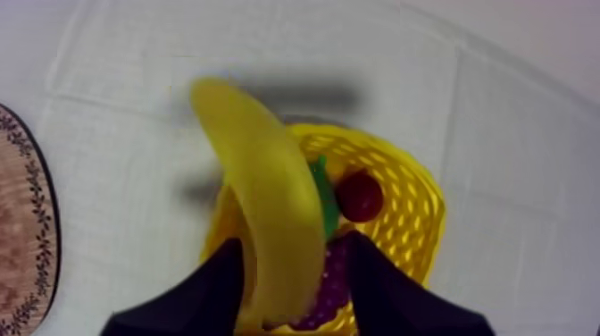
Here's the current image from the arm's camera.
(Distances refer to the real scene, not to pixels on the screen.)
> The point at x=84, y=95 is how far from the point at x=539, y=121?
0.570 metres
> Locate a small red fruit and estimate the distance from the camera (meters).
x=360, y=197, 0.317 metres
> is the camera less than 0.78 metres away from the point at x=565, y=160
yes
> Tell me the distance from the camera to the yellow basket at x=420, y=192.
0.284 metres
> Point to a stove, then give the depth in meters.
stove not found
